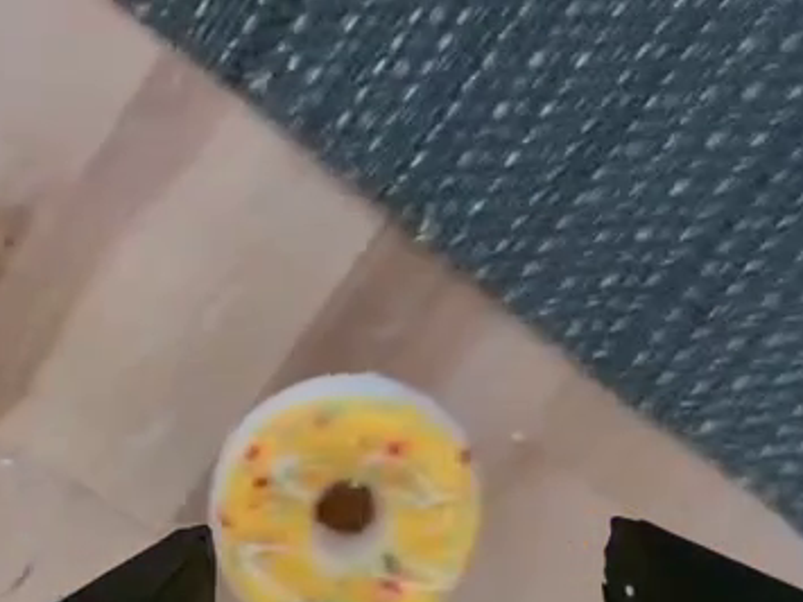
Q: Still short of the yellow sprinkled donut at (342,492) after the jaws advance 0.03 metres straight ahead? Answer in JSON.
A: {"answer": false}
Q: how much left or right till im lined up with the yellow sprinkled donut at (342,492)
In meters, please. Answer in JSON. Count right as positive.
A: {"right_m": -0.009}
